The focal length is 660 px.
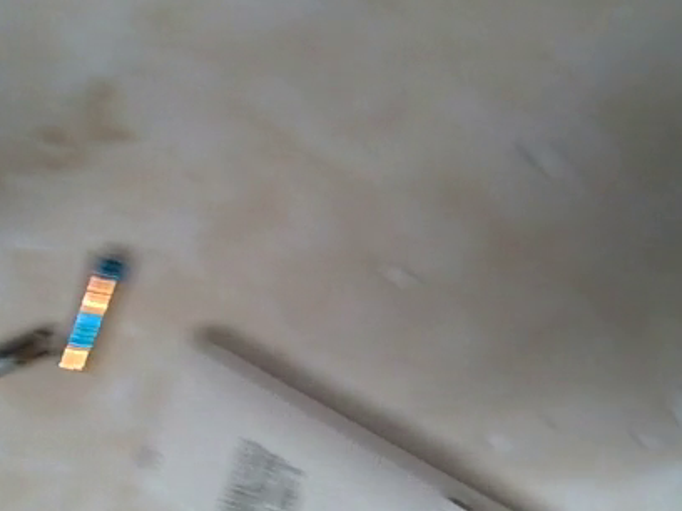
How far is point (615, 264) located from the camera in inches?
6.68

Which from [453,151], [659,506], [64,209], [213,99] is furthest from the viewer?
[64,209]

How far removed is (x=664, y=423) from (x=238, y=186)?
141 mm

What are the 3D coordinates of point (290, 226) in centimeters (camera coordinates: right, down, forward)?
(-1.6, -0.9, 20.6)

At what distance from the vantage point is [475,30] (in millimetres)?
187

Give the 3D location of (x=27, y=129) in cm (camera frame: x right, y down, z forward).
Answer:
(-11.9, -4.8, 25.0)

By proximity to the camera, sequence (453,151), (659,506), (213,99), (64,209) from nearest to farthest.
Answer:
(659,506)
(453,151)
(213,99)
(64,209)

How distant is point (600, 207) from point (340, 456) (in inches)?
3.75

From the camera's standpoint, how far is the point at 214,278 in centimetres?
21.5

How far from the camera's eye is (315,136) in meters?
0.20

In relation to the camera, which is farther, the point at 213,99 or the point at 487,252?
the point at 213,99

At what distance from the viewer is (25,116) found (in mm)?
251

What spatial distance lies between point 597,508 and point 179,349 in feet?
0.45

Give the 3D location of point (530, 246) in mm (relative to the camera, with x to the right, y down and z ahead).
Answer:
(51, -2, 178)

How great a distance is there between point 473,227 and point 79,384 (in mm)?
152

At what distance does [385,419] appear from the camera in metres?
0.19

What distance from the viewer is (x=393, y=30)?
0.20 m

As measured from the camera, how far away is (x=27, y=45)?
0.828 feet

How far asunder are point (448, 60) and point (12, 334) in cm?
18.8

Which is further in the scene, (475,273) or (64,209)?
(64,209)

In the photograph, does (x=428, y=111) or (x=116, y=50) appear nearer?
(x=428, y=111)

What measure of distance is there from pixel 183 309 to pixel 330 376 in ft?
0.19

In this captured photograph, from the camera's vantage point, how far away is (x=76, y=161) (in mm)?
241
